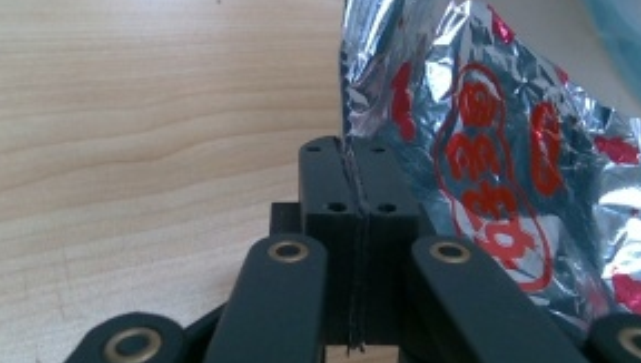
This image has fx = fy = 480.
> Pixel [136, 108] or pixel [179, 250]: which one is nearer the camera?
Pixel [179, 250]
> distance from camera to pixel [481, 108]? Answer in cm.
16.2 cm
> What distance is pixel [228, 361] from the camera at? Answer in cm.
5.6 cm
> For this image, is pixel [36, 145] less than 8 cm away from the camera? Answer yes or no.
No
